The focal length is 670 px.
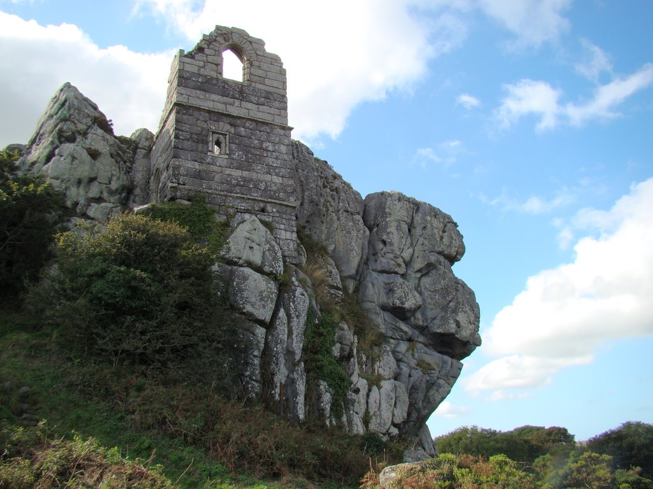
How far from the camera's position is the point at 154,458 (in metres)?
11.3

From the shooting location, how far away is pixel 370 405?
745 inches

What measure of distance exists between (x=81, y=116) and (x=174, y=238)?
7.36 meters

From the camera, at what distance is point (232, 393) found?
14953 mm

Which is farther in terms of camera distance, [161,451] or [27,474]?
[161,451]

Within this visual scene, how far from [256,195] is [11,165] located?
6.60 meters

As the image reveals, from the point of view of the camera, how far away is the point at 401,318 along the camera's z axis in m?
23.1

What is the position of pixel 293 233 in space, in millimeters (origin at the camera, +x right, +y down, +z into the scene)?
(-961, -327, 19500)

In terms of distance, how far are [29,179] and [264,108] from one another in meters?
7.15

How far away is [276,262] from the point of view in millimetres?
17984

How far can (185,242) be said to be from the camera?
52.7 ft

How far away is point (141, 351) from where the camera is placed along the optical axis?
13.9 m

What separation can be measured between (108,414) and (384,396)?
9.42 meters

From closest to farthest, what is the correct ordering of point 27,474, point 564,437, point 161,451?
point 27,474 → point 161,451 → point 564,437

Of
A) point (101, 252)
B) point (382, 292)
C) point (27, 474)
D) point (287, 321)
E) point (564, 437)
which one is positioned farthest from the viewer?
point (564, 437)

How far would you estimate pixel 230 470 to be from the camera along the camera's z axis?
470 inches

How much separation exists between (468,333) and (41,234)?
14490mm

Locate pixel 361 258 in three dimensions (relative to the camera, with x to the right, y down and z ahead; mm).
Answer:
(1236, 479, 23266)

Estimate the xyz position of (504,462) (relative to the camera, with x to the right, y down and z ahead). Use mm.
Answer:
(3324, 4073, 12422)

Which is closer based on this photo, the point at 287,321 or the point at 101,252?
the point at 101,252

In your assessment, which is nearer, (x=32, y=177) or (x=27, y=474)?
(x=27, y=474)

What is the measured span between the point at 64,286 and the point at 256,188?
6786mm

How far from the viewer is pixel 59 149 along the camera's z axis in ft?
63.7
